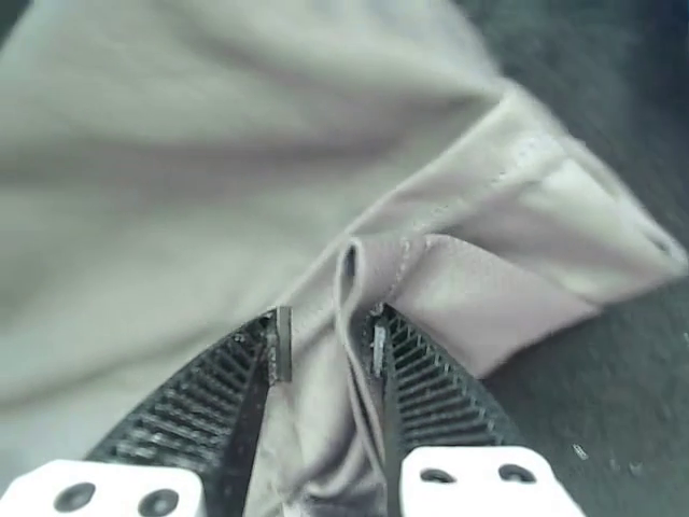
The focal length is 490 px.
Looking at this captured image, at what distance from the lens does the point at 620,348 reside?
13.6 centimetres

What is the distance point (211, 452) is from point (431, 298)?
0.244 ft

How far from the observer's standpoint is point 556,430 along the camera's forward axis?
14.4cm

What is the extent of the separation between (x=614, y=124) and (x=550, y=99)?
0.017 m

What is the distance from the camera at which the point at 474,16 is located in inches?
4.93

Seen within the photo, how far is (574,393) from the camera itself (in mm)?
141

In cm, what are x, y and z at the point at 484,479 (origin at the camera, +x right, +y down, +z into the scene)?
(2.5, 3.7, 7.9)

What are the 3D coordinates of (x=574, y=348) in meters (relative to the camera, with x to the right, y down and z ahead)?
(0.068, 0.027, 0.138)

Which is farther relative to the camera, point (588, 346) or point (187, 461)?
point (588, 346)

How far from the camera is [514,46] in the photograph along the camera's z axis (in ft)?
0.409

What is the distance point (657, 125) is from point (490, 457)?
0.095 meters

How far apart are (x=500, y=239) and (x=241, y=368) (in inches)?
3.00

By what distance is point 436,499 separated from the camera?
75 mm

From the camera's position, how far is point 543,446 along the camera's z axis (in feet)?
0.477

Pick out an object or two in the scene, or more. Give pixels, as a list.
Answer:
- grey shirt (215, 163)

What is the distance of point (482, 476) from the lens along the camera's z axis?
8.0 centimetres

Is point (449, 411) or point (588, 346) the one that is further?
point (588, 346)
